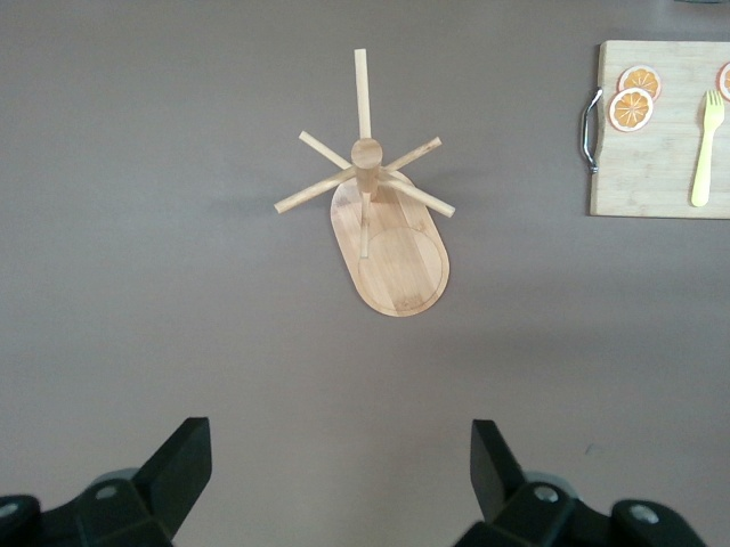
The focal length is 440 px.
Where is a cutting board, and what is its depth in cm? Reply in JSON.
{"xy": [645, 176], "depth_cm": 61.6}
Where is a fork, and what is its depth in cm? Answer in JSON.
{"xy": [713, 101], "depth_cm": 60.4}
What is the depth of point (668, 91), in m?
0.606
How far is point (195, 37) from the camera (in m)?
0.612
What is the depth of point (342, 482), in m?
0.670
